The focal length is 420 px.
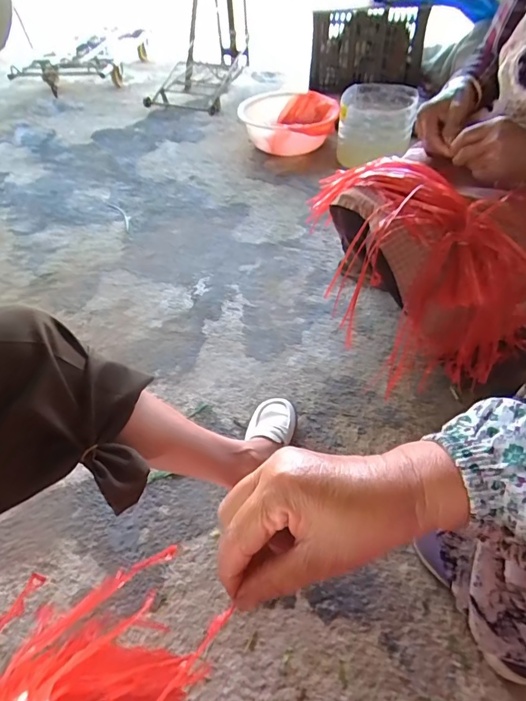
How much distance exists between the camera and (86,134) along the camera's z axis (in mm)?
1715

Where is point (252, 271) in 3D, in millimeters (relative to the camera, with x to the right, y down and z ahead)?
(-28, -207, 1111)

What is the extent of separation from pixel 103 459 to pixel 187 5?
7.734ft

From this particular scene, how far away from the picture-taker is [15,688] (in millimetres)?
230

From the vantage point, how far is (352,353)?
914 millimetres

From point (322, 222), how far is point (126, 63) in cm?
189.8

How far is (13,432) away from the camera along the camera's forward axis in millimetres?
455

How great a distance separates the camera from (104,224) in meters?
1.264

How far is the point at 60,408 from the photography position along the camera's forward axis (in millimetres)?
469

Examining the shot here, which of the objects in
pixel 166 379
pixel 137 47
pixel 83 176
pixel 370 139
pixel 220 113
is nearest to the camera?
pixel 166 379

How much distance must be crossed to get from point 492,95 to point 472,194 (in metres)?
0.230

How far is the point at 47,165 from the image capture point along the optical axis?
1515 millimetres

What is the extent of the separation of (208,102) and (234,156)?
20.85 inches

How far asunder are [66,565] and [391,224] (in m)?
0.713

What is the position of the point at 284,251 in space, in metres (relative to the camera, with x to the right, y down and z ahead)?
(0.057, -0.270, 1.147)

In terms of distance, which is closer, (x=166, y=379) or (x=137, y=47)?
(x=166, y=379)

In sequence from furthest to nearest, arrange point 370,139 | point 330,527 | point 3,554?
point 370,139
point 3,554
point 330,527

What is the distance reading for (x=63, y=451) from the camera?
1.556 feet

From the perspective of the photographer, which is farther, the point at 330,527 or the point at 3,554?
the point at 3,554

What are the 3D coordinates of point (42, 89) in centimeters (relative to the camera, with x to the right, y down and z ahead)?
(-104.1, -123.8, 198.7)

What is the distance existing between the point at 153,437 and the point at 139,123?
1643 millimetres

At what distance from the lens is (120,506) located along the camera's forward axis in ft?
1.571

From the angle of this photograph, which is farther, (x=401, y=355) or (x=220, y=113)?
(x=220, y=113)
